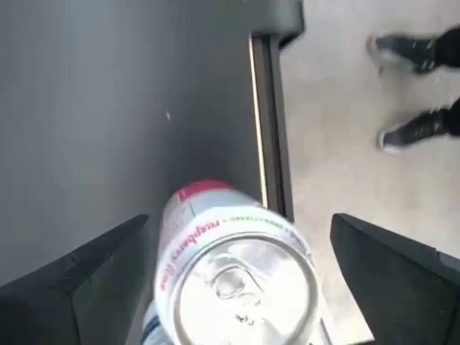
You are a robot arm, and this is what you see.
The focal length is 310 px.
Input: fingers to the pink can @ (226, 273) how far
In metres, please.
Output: 0.019 m
